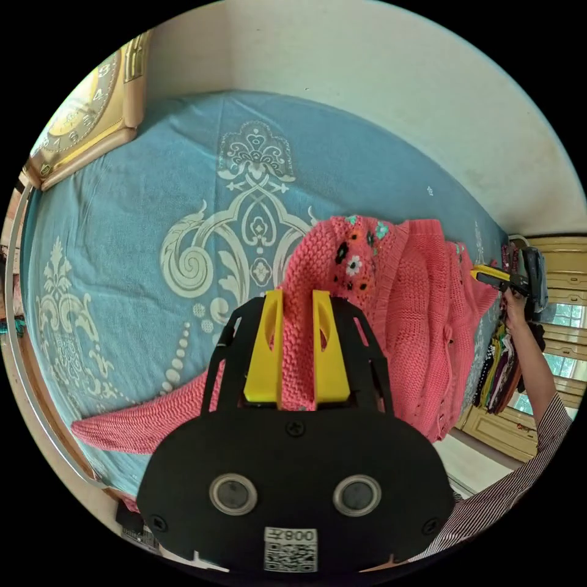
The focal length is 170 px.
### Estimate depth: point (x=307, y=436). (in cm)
Maybe 4.5 centimetres.

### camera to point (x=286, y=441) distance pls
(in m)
Somewhere near 0.043 metres.

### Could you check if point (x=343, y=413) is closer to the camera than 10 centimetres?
Yes

